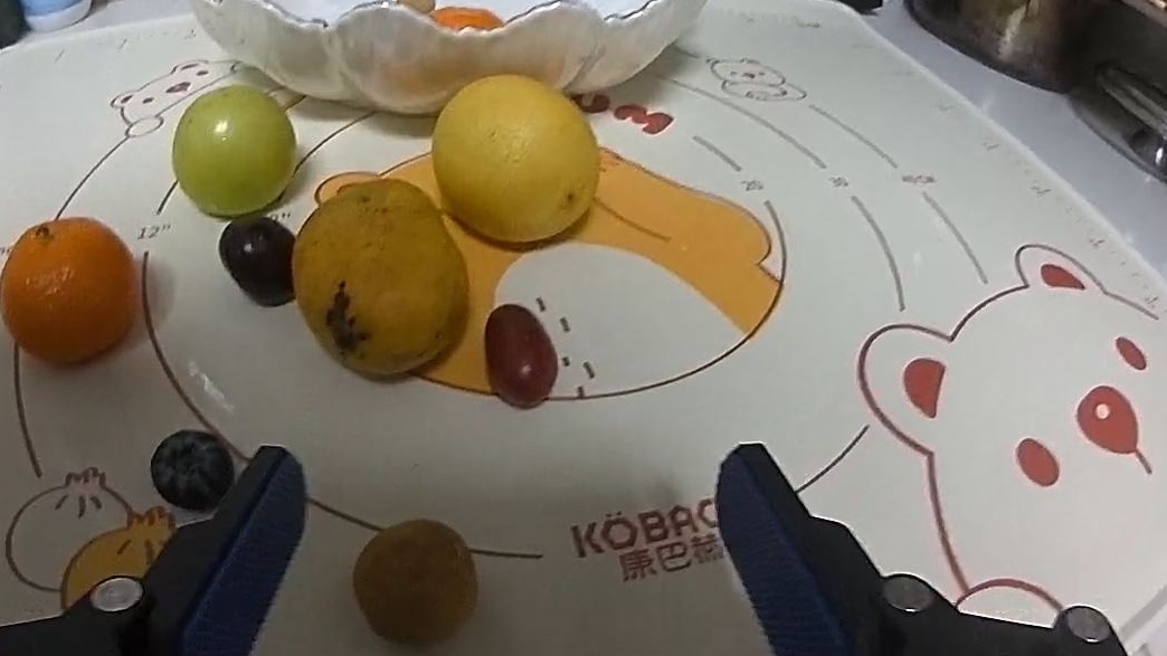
Operator: Is the width of the yellow fruit at (514, 153) above 2 cm? Return JSON.
Robot: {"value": true}
Operator: Depth to the yellow fruit at (514, 153), please. Give it in cm. No need to be exact. Return JSON.
Robot: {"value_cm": 21}
Operator: Who's farther from the camera here, the small orange fruit at (67, 284) or the brownish-yellow fruit at (416, 587)? Return JSON.
Robot: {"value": "small orange fruit"}
